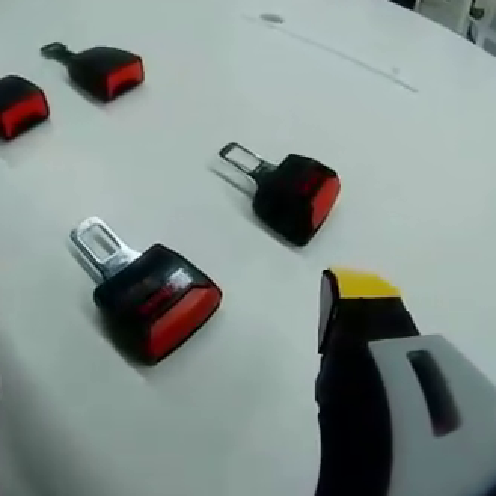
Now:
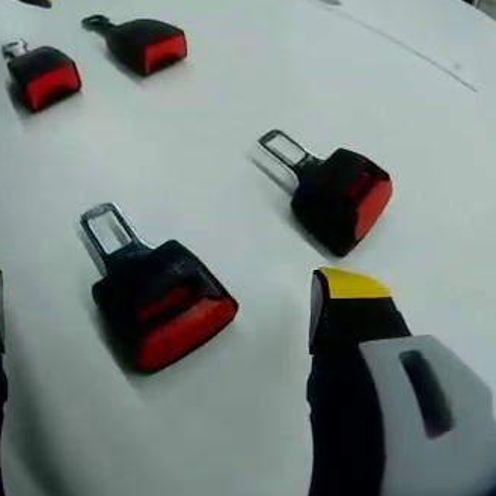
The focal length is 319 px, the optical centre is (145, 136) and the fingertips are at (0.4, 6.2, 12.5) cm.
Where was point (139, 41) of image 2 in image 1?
[100, 69]
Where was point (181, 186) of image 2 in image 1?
[153, 198]
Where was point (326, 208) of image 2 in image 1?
[284, 207]
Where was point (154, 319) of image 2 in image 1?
[152, 312]
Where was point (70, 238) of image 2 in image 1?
[62, 253]
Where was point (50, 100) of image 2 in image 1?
[22, 127]
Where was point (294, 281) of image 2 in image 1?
[267, 270]
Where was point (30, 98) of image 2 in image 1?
[4, 127]
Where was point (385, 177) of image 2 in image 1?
[332, 175]
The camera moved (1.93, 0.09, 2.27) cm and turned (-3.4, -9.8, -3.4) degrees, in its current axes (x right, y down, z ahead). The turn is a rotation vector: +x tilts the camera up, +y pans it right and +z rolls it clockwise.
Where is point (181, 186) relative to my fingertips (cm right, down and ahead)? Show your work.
Same point in image 1: (153, 198)
Lens distortion: small
Without the rotation = (153, 198) rotated by (3.4, 9.8, 3.4) degrees = (205, 181)
Shift in x = 205 - 181 = 24 px
Pixels from centre = 205 - 145 = 60 px
Depth = (focal length × move right - pixels from centre × move ahead) / shift = (319 × 1.93 - 60 × 2.27) / 24 = (615.67 - 136.2) / 24 = 479.47 / 24 = 20.0 cm
Right of the camera = (x - centre x) × depth / focal length = (181 - 145) × 20.0 / 319 = 2.3 cm
Down from the camera = (y - centre y) × depth / focal length = (186 - 136) × 20.0 / 319 = 3.1 cm
From the fingertips = (right, down, depth) - fingertips = (2.3, 3.1, 20.0) - (0.4, 6.2, 12.5) = (1.9, -3.1, 7.5) cm
Between the fingers? no
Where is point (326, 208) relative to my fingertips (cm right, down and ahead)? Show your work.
Same point in image 1: (284, 207)
Lens distortion: too large to triangulate
Estimated depth ≈ 14.7 cm
Right of the camera ≈ 9.6 cm
Down from the camera ≈ 3.9 cm
From the fingertips = (right, down, depth) - fingertips = (9.6, 3.9, 14.7) - (0.4, 6.2, 12.5) = (9.2, -2.3, 2.2) cm
Between the fingers? no
